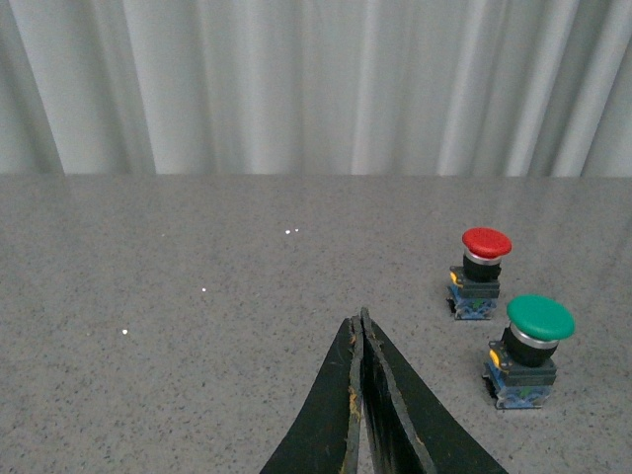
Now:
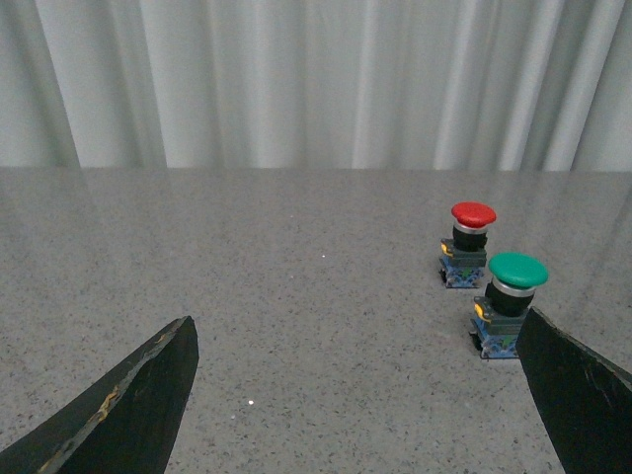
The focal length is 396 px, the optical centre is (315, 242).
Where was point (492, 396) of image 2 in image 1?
[510, 458]
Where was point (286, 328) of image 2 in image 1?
[282, 371]
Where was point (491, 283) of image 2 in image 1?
[508, 329]
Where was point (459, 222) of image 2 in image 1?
[471, 251]
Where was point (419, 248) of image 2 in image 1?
[424, 270]
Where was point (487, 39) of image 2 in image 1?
[496, 38]
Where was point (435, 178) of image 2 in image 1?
[439, 185]
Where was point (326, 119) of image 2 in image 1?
[324, 123]
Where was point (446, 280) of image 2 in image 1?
[455, 312]
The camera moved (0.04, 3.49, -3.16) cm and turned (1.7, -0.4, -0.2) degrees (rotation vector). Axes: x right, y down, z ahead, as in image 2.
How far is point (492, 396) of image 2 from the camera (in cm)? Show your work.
Match in image 1: (510, 458)
Lens distortion: small
With the camera's turn undone = (510, 458) rotated by (-1.7, 0.4, 0.2) degrees = (516, 475)
Parallax in y = 475 − 396 = 79 px
Pixels from centre = 475 − 242 = 233 px
Depth = (focal length × move down − pixels from centre × move ahead) / parallax = (396 × 3.49 − 233 × (-3.16)) / 79 = (1382.04 − (-736.28)) / 79 = 2118.32 / 79 = 26.8 cm
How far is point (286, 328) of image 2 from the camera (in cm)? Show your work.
Match in image 1: (282, 371)
Lens distortion: small
With the camera's turn undone = (282, 371) rotated by (-1.7, 0.4, 0.2) degrees = (284, 384)
Parallax in y = 384 − 328 = 56 px
Pixels from centre = 384 − 242 = 142 px
Depth = (focal length × move down − pixels from centre × move ahead) / parallax = (396 × 3.49 − 142 × (-3.16)) / 56 = (1382.04 − (-448.72)) / 56 = 1830.76 / 56 = 32.7 cm
